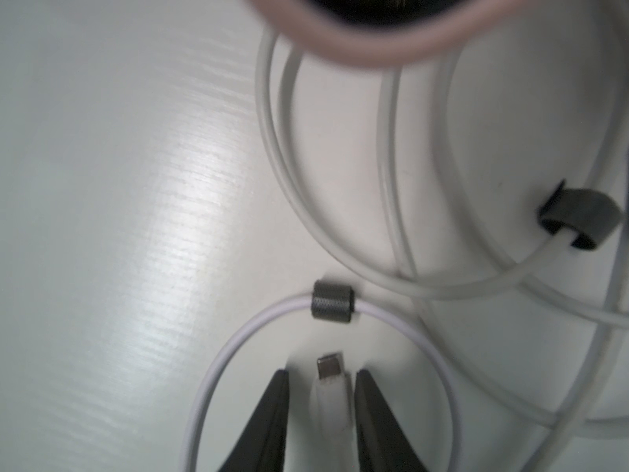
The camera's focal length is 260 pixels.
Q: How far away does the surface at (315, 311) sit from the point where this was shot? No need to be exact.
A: 0.09 m or so.
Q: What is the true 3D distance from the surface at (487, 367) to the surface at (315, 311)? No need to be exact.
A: Straight line: 0.07 m.
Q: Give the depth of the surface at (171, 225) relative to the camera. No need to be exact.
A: Its depth is about 0.10 m.
